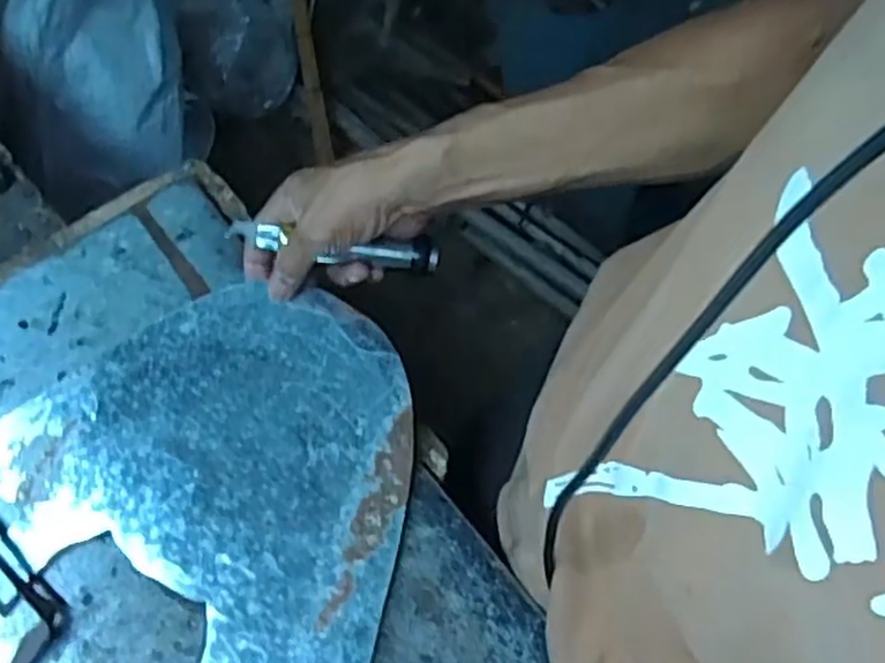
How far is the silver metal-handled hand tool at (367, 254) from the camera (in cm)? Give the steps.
Edge pixels: (234, 235), (438, 255)
Real size parallel to the image plane ~ 13.8 cm
Apparent size = sqrt((438 - 234)**2 + (255 - 235)**2) = 205 px
Focal length ~ 780 px
Distance = focal length * real size / apparent size = 780 * 13.8 / 205 = 52.5 cm
